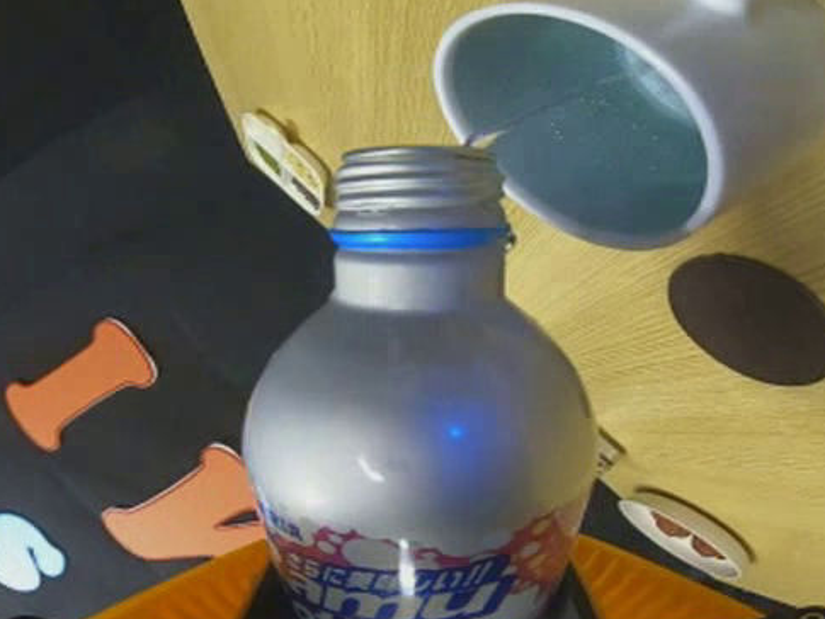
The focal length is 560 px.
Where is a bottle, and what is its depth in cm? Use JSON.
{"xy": [422, 439], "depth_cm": 7.9}
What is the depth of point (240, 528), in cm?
62.7
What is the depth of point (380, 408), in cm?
8.1
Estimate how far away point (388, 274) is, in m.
0.086
